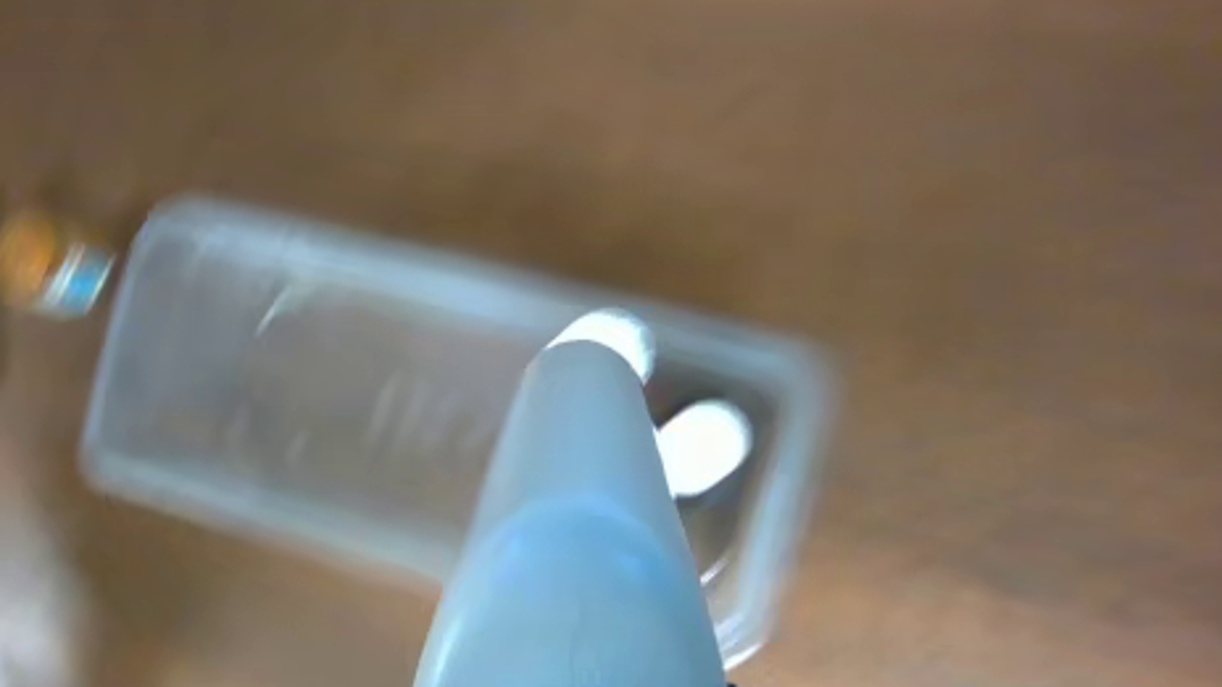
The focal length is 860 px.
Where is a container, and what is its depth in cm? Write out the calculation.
Location: (319, 354)
Edges: (416, 576), (498, 268)
Size in the image = √((498 − 416)² + (576 − 268)²) = 319 px
Physical size ≈ 17.3 cm
Distance from the camera = focal length × physical size / size in the image = 860 × 17.3 / 319 = 46.6 cm
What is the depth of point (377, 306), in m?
0.48
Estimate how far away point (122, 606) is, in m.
0.50
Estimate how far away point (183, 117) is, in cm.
51.1
